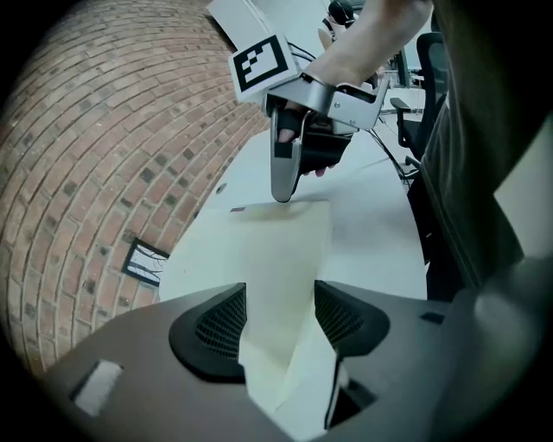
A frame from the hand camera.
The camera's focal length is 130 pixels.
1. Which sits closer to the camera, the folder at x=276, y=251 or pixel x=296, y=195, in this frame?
The folder at x=276, y=251
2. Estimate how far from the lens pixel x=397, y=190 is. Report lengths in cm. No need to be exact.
18 cm
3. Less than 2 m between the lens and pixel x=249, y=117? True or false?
True
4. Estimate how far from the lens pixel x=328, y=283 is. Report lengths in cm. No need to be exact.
9 cm
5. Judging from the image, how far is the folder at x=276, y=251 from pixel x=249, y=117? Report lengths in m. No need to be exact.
1.01 m
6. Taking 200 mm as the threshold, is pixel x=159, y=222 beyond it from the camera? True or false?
True
